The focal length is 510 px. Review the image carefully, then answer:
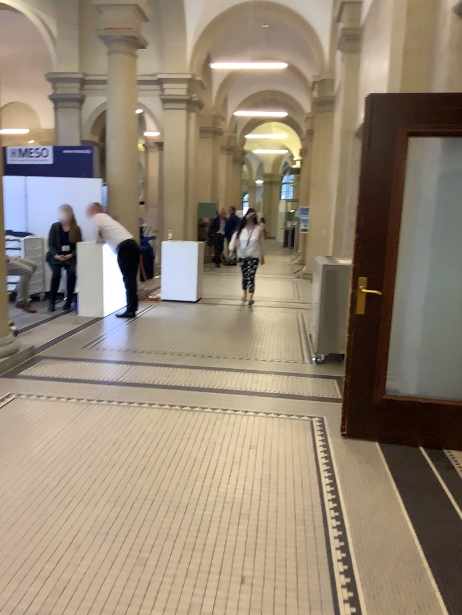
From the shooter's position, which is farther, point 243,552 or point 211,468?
point 211,468

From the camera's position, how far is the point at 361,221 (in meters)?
3.15

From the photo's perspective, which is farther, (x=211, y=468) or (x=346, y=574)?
(x=211, y=468)

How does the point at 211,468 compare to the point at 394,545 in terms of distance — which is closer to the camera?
the point at 394,545

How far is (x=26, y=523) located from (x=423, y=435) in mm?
2374

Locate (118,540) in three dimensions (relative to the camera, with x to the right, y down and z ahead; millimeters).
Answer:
(-492, 1055, 2248)

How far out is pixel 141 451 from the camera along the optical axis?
10.2 feet

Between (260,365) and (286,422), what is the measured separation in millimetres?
1235

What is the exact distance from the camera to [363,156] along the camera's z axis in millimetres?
3129

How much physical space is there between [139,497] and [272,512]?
0.67 meters

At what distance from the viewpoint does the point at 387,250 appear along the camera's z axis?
3.16 meters

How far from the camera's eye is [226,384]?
4.44m

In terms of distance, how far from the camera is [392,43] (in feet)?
13.1

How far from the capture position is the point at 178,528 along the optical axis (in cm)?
236

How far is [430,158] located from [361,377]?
1.62 metres

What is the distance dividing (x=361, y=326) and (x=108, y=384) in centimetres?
224

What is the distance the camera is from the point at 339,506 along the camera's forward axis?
101 inches

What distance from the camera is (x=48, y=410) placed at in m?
3.65

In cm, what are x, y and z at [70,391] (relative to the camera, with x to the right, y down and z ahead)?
(-130, 74, 415)

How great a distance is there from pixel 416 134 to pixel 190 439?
234 centimetres

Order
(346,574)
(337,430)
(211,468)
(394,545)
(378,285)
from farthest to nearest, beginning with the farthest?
(337,430) > (378,285) > (211,468) > (394,545) > (346,574)

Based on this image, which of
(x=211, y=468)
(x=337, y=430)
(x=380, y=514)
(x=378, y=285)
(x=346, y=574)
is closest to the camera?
(x=346, y=574)

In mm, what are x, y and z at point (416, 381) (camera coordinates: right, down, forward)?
(1289, 563, 3543)
